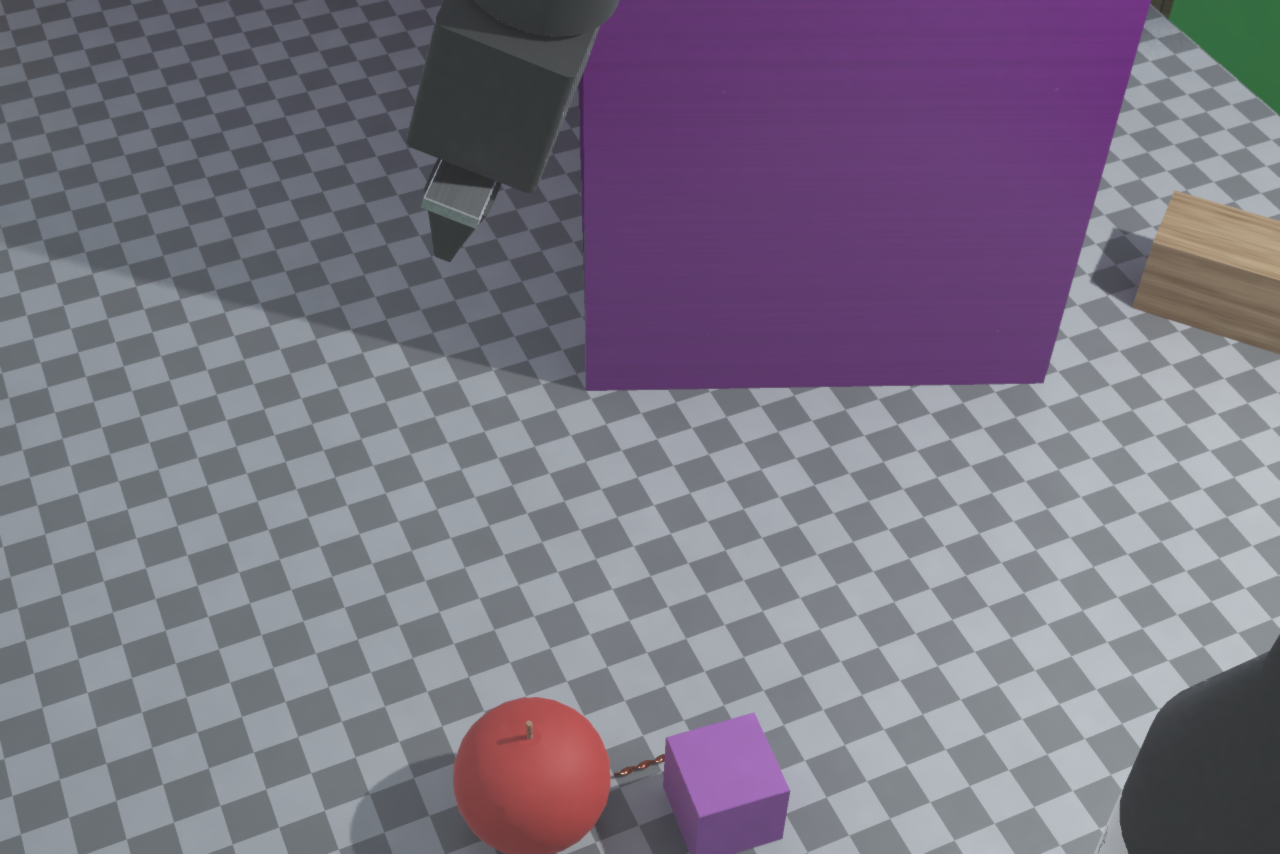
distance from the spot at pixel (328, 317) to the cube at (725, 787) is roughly 15.2 inches
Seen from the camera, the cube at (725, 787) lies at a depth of 27.3 inches.
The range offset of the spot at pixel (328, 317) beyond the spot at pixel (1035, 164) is 5.4 inches.
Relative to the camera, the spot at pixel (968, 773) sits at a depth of 29.4 inches.
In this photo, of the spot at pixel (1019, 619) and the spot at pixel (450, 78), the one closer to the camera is the spot at pixel (450, 78).
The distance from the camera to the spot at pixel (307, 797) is 28.8 inches.
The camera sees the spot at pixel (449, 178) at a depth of 23.1 inches.
